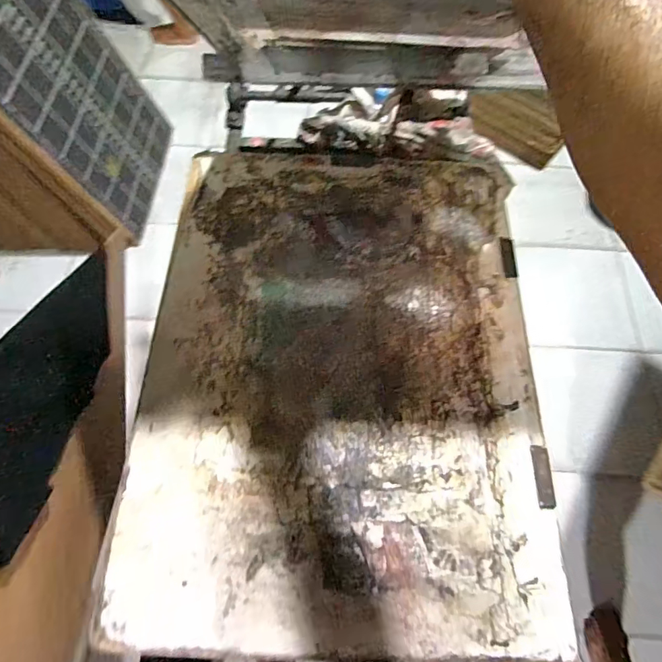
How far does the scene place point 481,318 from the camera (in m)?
0.756

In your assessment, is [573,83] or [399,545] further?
[399,545]

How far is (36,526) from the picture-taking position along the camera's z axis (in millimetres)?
547

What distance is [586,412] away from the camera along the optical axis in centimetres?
135.8

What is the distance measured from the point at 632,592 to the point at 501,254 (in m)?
1.069

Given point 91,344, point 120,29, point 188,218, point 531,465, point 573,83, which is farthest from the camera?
point 120,29

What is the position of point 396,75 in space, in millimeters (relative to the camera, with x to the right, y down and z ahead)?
(124, -484, 835)

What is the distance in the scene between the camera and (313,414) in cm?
68.7

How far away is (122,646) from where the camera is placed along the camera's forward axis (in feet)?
1.876

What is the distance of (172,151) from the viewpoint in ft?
6.236

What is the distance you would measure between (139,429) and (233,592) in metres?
0.254

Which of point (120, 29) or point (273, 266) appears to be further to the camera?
point (120, 29)

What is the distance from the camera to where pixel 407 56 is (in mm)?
798

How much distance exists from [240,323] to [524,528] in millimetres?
510

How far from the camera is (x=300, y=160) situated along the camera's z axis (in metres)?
0.884

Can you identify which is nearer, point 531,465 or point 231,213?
point 531,465

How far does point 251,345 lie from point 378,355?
0.202 meters

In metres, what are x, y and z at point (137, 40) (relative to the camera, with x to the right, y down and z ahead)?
(-0.920, -1.387, 2.086)

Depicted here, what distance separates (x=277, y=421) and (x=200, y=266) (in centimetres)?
30.0

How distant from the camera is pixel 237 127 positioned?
92.1 cm

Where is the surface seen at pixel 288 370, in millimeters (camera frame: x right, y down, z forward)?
(-67, 59, 712)

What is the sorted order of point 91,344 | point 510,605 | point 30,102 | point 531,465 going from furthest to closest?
point 30,102 > point 91,344 > point 531,465 > point 510,605

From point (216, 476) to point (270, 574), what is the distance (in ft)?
0.477
